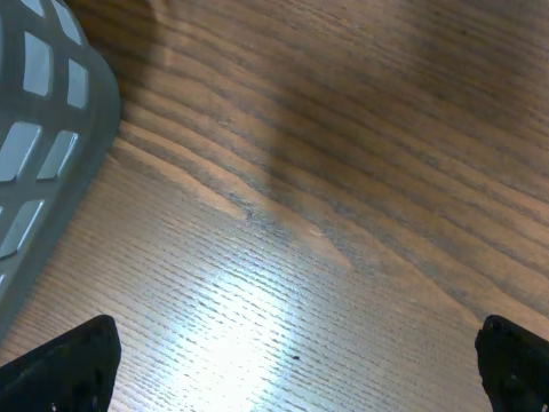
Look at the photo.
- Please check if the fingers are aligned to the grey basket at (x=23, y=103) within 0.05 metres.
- No
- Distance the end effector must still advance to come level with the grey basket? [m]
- 0.053 metres
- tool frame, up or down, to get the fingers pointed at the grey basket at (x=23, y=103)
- Up
